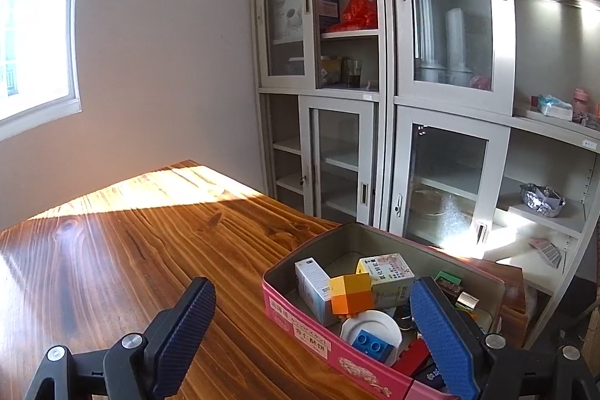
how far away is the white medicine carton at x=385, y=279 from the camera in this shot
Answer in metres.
0.288

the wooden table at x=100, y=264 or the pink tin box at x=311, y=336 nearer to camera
pink tin box

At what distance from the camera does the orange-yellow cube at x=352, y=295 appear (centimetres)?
27.2

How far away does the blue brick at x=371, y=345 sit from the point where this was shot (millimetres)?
234

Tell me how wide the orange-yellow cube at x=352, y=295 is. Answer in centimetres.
4.3

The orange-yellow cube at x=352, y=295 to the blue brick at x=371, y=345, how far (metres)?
0.054

